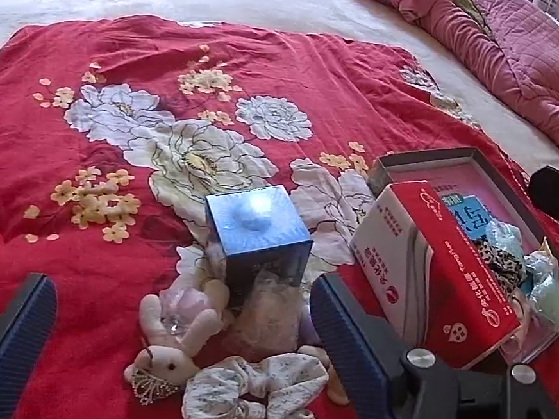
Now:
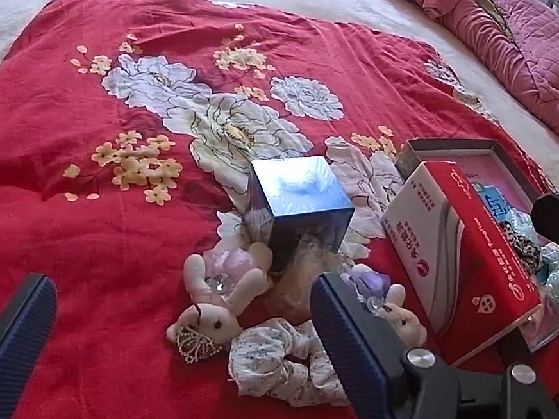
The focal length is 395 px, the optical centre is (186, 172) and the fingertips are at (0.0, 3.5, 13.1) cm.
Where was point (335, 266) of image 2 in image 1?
[296, 301]
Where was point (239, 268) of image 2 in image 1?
[193, 309]
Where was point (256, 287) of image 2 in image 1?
[210, 327]
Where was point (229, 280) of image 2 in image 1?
[182, 321]
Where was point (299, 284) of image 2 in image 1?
[256, 321]
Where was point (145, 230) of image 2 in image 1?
[103, 270]
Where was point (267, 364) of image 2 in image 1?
[220, 406]
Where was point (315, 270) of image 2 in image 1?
[273, 306]
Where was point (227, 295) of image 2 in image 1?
[181, 336]
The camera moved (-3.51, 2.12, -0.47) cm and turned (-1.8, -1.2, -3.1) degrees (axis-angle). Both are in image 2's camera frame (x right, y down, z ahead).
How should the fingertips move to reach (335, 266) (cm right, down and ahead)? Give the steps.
In image 1: (296, 301)
Lens distortion: too large to triangulate
Depth by eye ≈ 30.2 cm
Right of the camera ≈ 12.2 cm
Down from the camera ≈ 7.7 cm
From the fingertips = (right, down, depth) − fingertips = (12.2, 7.7, 30.2) − (0.0, 3.5, 13.1) = (12.2, 4.2, 17.1) cm
Would closing now pinch that exact spot? no
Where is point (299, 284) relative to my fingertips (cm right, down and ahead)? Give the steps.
In image 1: (256, 321)
Lens distortion: too large to triangulate
Depth by eye ≈ 29.0 cm
Right of the camera ≈ 8.8 cm
Down from the camera ≈ 8.7 cm
From the fingertips = (right, down, depth) − fingertips = (8.8, 8.7, 29.0) − (0.0, 3.5, 13.1) = (8.8, 5.2, 15.9) cm
Would closing now pinch that exact spot? no
